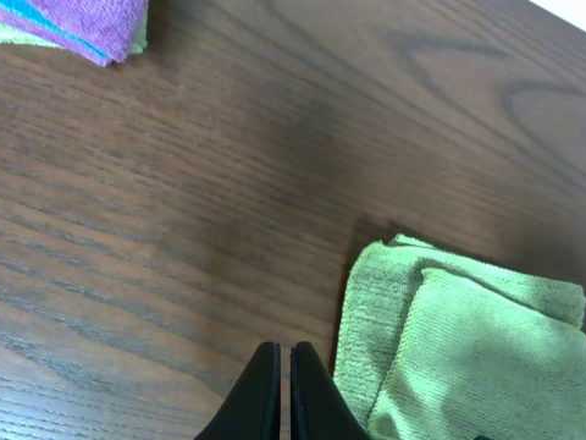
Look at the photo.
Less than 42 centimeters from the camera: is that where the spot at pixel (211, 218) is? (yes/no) Yes.
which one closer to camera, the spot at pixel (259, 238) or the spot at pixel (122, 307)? The spot at pixel (122, 307).
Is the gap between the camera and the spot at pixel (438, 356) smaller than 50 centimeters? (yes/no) Yes.
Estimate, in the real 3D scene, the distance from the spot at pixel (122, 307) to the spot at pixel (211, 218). 6.2 centimeters.
